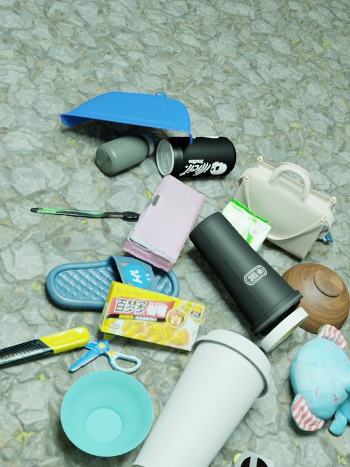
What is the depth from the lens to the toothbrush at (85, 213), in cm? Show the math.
Opposite edges: (30, 211), (139, 217)
Actual size across the line of sight: about 18.9 cm
Apparent size = sqrt((139 - 30)^2 + (217 - 211)^2) = 109 px
Focal length: about 590 px
Distance = focal length * actual size / apparent size = 590 * 18.9 / 109 = 102.3 cm
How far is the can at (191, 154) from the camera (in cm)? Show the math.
Opposite edges: (155, 157), (236, 157)
Actual size across the line of sight: about 16.1 cm
Apparent size = 236 - 155 = 81 px
Distance = focal length * actual size / apparent size = 590 * 16.1 / 81 = 117.3 cm
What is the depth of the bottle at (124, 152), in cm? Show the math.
Opposite edges: (96, 164), (153, 141)
Actual size across the line of sight: about 11.8 cm
Apparent size = sqrt((153 - 96)^2 + (164 - 141)^2) = 61 px
Distance = focal length * actual size / apparent size = 590 * 11.8 / 61 = 114.1 cm
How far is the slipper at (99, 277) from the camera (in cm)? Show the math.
Opposite edges: (46, 292), (174, 273)
Actual size across the line of sight: about 20.6 cm
Apparent size = sqrt((174 - 46)^2 + (292 - 273)^2) = 129 px
Distance = focal length * actual size / apparent size = 590 * 20.6 / 129 = 94.2 cm
